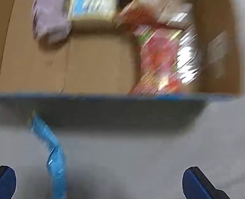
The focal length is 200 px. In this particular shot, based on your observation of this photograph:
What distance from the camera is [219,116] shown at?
0.238 metres

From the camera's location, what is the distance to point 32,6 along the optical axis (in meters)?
0.271

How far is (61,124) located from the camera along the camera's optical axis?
0.800 feet

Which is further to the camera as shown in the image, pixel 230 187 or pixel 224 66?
pixel 230 187

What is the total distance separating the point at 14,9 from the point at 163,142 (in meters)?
0.305

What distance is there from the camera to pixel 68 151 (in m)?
0.238

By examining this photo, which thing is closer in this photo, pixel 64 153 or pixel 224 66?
pixel 224 66

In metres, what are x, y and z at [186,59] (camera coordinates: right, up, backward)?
(0.080, 0.050, -0.239)

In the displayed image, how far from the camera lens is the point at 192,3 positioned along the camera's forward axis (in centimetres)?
25.3

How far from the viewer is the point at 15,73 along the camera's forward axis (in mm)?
257

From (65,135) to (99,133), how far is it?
42mm

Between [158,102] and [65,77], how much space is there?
0.398 ft

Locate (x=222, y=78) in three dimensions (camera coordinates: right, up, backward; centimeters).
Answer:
(10.3, 2.2, -18.9)

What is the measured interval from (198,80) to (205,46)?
0.044 m

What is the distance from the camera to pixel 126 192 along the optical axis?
0.750 ft

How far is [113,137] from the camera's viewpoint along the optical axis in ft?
0.785

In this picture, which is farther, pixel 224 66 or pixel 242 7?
pixel 242 7
